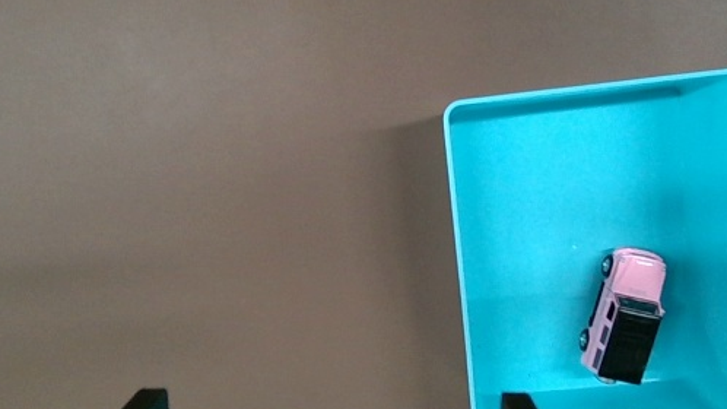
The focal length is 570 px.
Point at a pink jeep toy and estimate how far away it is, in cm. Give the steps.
Location: (615, 343)
Opposite edges: (605, 380), (644, 249)
Size in the image = sqrt((644 - 605)^2 + (380 - 249)^2) = 137 px
Actual size: about 13.1 cm
Distance = focal length * actual size / size in the image = 570 * 13.1 / 137 = 54.5 cm
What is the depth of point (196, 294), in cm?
59.9
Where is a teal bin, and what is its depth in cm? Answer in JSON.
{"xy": [567, 174], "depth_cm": 55.5}
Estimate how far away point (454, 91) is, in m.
0.55
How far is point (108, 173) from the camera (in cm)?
58.4
